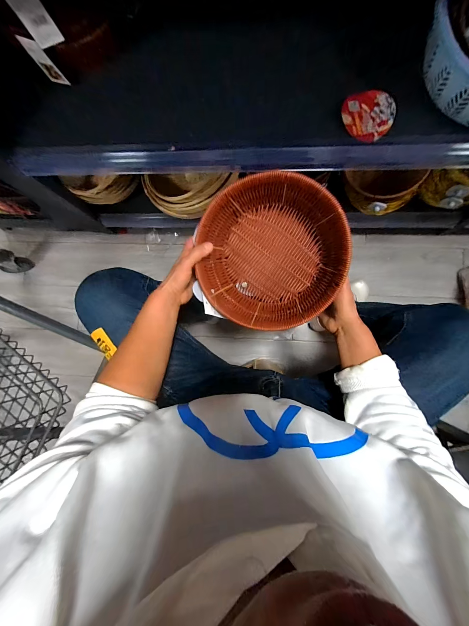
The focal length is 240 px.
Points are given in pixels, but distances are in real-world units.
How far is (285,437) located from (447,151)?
0.729m

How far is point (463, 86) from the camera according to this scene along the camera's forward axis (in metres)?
0.376

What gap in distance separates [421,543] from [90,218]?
101.9cm

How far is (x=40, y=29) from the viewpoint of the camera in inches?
15.36

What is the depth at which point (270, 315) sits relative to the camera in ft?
1.443

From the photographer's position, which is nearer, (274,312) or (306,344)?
(274,312)

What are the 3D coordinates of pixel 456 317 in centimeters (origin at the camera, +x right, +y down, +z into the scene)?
(36.8, 0.7, 39.3)

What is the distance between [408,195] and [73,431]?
2.906 feet

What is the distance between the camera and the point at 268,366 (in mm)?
784

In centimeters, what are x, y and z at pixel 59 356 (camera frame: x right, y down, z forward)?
(-56.7, 14.2, 76.6)

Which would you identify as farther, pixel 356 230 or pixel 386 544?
pixel 356 230

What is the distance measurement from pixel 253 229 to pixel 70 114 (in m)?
0.546

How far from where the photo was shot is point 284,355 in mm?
875

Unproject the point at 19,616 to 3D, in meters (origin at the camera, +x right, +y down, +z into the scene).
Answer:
(-0.103, 0.145, 0.113)

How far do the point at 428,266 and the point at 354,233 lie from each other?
28.0cm

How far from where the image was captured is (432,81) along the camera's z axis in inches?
16.20

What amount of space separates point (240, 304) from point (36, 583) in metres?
0.376

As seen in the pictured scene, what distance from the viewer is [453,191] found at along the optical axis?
603 millimetres

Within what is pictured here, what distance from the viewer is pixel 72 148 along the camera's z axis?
0.606 metres

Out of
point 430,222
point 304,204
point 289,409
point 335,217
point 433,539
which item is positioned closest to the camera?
point 433,539

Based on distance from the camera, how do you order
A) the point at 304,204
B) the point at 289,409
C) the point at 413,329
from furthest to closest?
1. the point at 413,329
2. the point at 304,204
3. the point at 289,409

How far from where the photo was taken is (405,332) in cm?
43.9

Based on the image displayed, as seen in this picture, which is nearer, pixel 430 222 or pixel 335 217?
pixel 335 217
